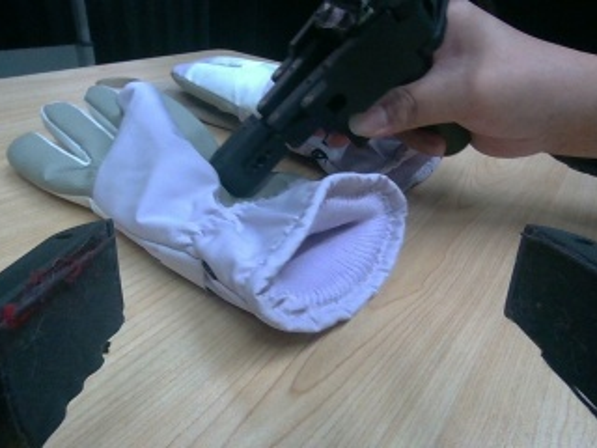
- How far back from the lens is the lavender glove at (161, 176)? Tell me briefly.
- Somewhere near 0.193 metres.
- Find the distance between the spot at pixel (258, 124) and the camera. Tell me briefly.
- Roughly 0.208 metres.
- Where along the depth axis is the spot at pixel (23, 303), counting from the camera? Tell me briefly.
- 0.060 metres.
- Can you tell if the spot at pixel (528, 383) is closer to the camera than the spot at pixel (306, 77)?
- Yes
